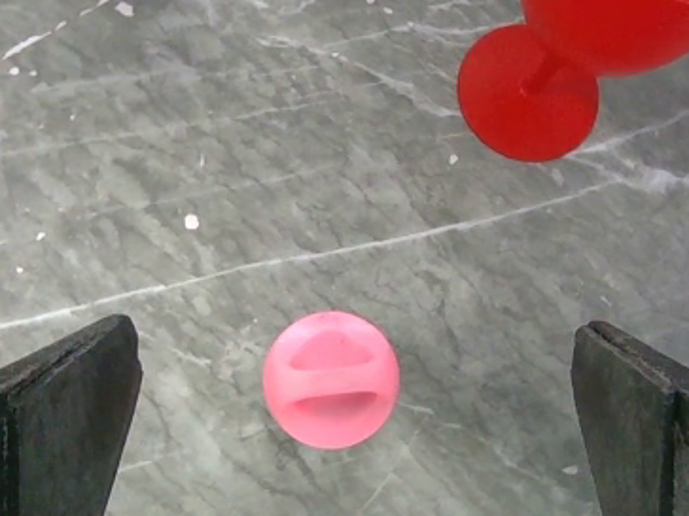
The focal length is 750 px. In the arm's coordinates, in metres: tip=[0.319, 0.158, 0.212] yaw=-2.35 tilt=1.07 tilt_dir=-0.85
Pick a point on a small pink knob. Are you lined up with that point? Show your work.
Small pink knob: at (328, 367)
Where the gripper would land if it went straight down: (342, 345)
Gap right in the picture ≈ -0.004 m
Gap up in the picture ≈ -0.006 m
Picture right, in the arm's axes = (cos(yaw), sin(yaw)) = (cos(-2.35), sin(-2.35)) = (-0.703, -0.711)
Picture up, in the arm's axes = (-sin(yaw), cos(yaw)) = (0.711, -0.703)
Move = gap right × picture right + gap up × picture up = -0.004 × (-0.703, -0.711) + (-0.006) × (0.711, -0.703) = (-0.001, 0.007) m
New position = tip + move = (0.319, 0.158) + (-0.001, 0.007) = (0.318, 0.165) m
Distance to move = √((-0.001)² + 0.007²) = 0.007 m
Lined up (within 0.02 m)? 0.007 < 0.02, so yes
